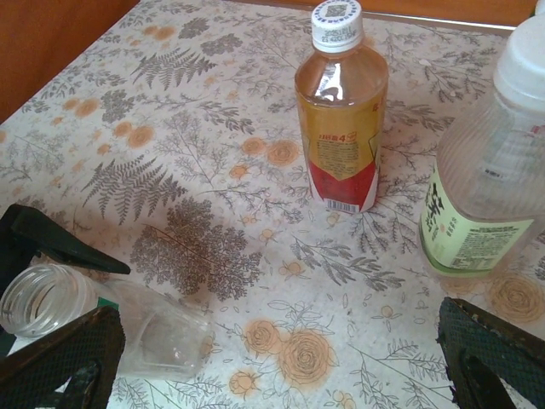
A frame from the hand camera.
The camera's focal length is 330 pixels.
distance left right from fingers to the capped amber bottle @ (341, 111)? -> 4.1 cm right
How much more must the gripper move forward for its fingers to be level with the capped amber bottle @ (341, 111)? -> 15.1 cm
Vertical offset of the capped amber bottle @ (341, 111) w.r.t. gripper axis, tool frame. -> 3.0 cm up
